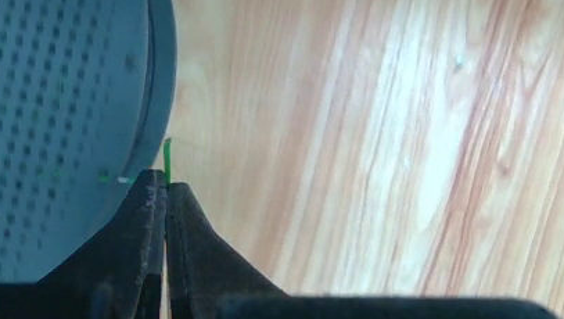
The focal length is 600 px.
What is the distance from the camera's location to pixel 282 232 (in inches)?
8.73

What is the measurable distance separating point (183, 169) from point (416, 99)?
0.09 m

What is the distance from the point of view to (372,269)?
0.23 metres

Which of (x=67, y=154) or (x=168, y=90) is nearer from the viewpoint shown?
(x=67, y=154)

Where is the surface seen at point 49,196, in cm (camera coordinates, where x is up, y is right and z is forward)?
(-1.0, -6.1, 15.0)

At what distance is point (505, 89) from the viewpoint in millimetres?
222

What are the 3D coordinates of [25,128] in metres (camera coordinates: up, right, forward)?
(0.008, -0.067, 0.148)

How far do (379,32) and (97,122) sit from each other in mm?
112

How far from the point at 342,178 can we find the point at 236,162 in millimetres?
38

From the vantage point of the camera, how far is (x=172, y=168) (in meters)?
0.22

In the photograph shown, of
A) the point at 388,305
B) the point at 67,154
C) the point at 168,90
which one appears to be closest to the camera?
the point at 388,305

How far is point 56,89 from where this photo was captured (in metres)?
0.15

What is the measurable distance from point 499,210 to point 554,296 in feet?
0.11

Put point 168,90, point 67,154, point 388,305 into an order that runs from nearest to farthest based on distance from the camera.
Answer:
1. point 388,305
2. point 67,154
3. point 168,90

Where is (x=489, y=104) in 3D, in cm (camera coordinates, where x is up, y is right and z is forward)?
(1.9, 7.0, 22.2)

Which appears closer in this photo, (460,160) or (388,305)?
(388,305)

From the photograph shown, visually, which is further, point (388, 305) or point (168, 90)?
point (168, 90)

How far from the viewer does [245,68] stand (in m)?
0.22

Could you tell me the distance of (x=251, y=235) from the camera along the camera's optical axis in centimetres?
22.1

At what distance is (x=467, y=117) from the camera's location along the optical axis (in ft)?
0.73

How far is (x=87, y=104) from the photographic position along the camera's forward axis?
149mm

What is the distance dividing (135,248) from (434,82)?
0.15 m

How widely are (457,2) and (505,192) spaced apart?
6.8 cm
